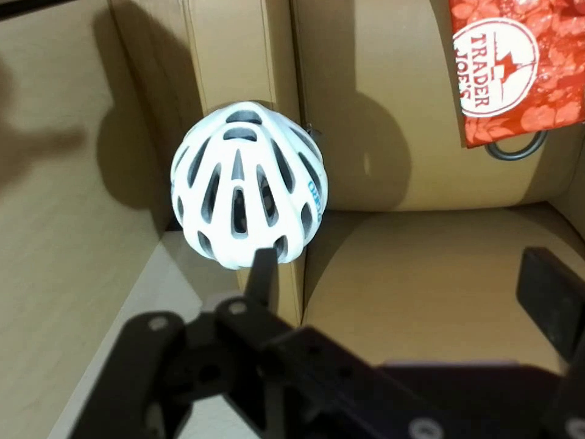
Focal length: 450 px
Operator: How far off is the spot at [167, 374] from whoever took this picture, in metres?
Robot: Around 0.100 m.
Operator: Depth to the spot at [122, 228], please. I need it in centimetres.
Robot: Around 122.6 cm.
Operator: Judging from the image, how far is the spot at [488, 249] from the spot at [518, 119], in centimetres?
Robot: Around 25.1 cm.
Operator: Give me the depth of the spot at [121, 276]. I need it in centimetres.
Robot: Around 120.8 cm.
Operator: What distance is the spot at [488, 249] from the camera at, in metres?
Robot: Around 0.849 m.
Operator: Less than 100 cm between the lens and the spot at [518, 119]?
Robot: Yes.
